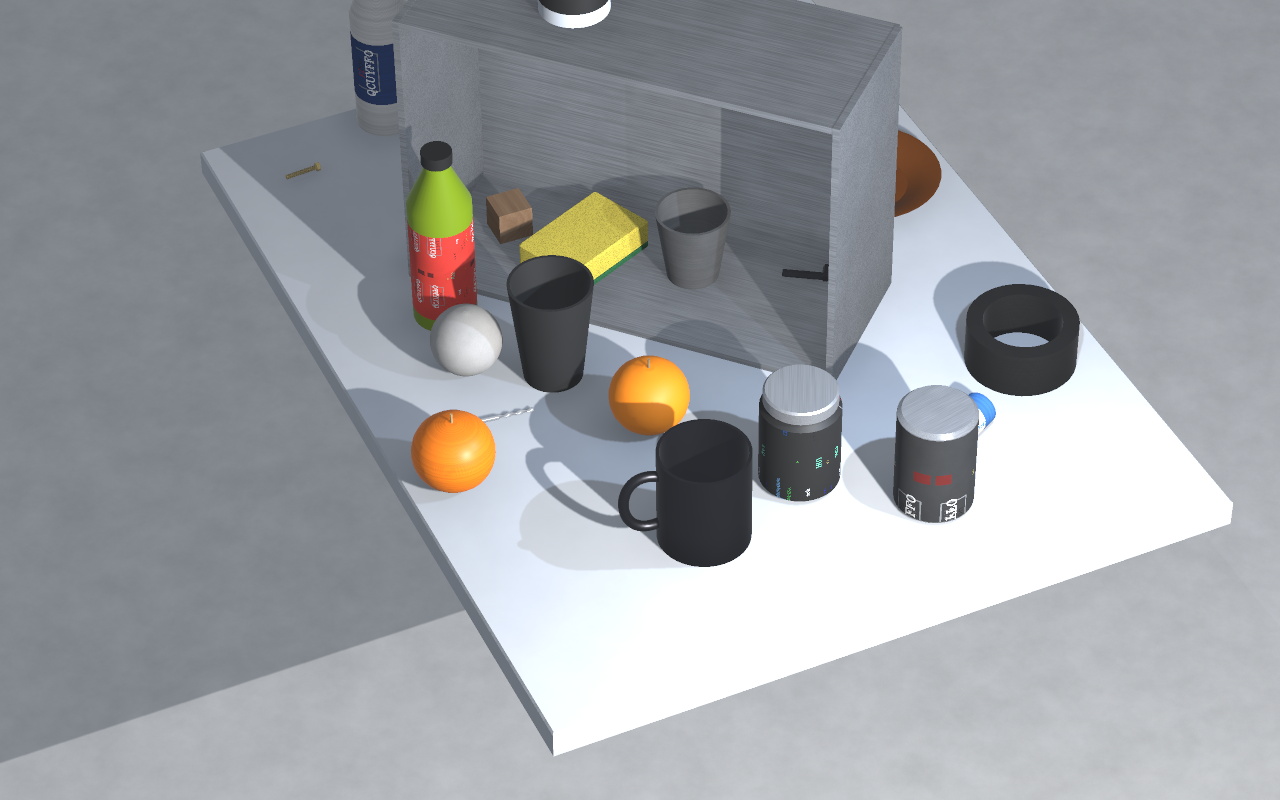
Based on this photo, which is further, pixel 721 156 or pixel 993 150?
pixel 993 150

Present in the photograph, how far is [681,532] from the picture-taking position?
3.449 metres

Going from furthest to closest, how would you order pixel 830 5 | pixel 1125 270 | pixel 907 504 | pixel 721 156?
pixel 830 5
pixel 1125 270
pixel 721 156
pixel 907 504

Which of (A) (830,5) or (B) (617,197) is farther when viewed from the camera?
(A) (830,5)

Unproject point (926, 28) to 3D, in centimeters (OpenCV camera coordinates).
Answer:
(41.2, -53.5, 554.6)

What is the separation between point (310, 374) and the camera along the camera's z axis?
197.03 inches

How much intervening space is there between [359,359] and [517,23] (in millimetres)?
367

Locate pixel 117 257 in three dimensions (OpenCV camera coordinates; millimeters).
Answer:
(-703, -192, 5185)

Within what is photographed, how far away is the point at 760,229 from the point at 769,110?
0.333m

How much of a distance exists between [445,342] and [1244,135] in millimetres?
2035

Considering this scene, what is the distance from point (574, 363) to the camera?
362.8 centimetres

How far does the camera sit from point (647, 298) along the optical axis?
3.737 m

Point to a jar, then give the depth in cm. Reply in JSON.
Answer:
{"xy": [800, 433], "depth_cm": 346.7}

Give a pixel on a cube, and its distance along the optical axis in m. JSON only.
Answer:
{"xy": [509, 216], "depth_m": 3.781}

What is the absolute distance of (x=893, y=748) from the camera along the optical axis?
450.4 cm

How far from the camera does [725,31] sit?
355.2 centimetres

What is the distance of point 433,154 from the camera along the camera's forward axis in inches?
141.68

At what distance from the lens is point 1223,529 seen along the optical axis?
15.653ft

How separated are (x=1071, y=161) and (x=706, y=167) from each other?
5.406 feet
